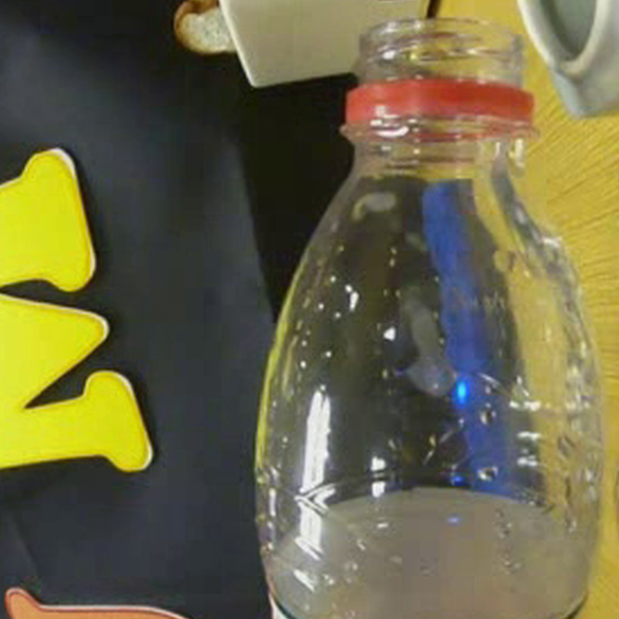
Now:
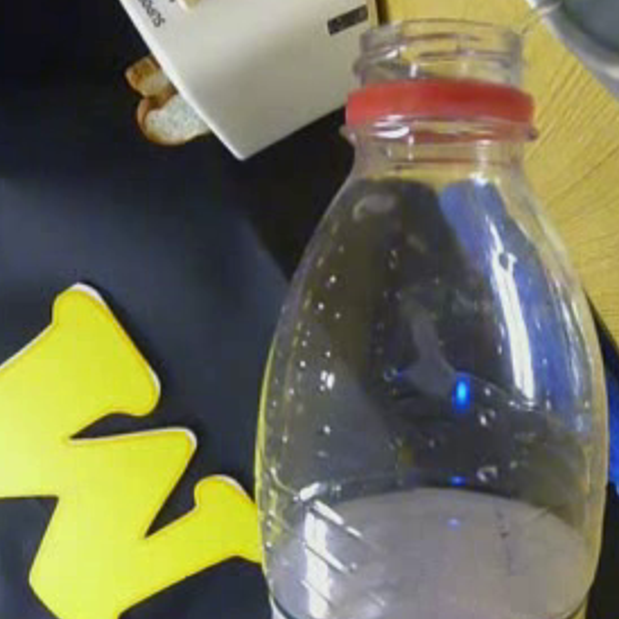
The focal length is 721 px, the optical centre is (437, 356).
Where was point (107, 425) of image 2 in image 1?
[31, 289]
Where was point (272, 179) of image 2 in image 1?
[271, 119]
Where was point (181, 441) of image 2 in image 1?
[95, 327]
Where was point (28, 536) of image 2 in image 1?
out of view
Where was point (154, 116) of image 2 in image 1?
[190, 19]
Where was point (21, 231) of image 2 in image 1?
[27, 84]
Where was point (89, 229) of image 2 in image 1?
[88, 102]
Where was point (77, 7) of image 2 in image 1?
out of view
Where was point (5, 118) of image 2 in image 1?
out of view
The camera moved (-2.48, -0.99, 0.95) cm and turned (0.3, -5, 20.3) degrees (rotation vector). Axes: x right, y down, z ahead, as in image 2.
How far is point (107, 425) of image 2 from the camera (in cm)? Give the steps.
Match in image 1: (31, 289)
Lens distortion: too large to triangulate
Depth by eye ≈ 60.9 cm
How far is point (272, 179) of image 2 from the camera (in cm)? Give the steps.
Match in image 1: (271, 119)
Lens distortion: too large to triangulate
Depth by eye ≈ 59.9 cm
